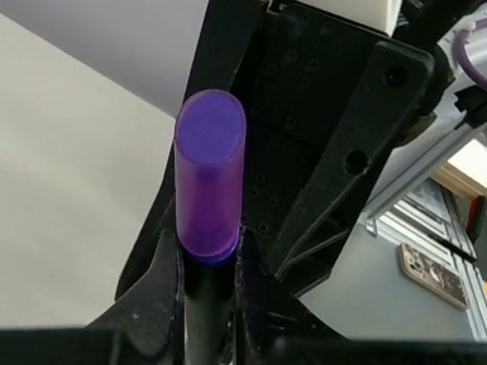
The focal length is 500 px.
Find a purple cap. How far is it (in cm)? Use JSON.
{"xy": [211, 120], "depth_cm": 11.0}
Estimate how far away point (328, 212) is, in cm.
17.5
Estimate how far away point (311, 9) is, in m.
0.188
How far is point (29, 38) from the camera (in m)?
0.707
